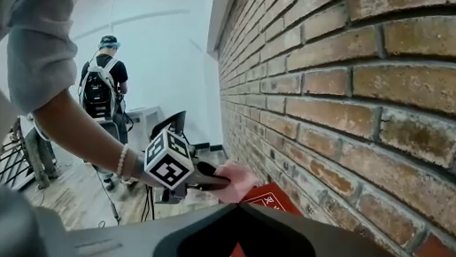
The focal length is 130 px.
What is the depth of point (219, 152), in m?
2.040
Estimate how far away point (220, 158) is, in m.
1.894
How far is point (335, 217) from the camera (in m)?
0.217
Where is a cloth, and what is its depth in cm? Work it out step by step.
Pixel: (243, 180)
Edges: (217, 196), (246, 167)
Apparent size = √((246 − 217)² + (196 − 167)²) = 41 px
Real size ≈ 10.8 cm
Distance = focal length × real size ÷ apparent size = 130 × 10.8 ÷ 41 = 34.2 cm
